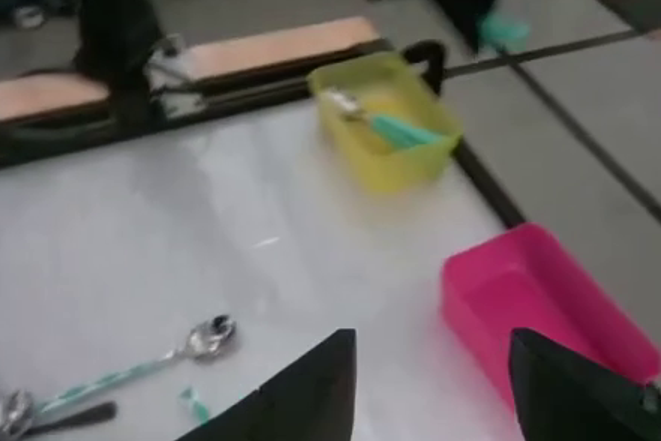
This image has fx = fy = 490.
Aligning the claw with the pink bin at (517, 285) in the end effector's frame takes 0.13 m right and 0.15 m down.
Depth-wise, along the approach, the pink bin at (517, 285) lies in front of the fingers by 0.39 m.
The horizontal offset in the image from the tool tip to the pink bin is 0.13 m right.
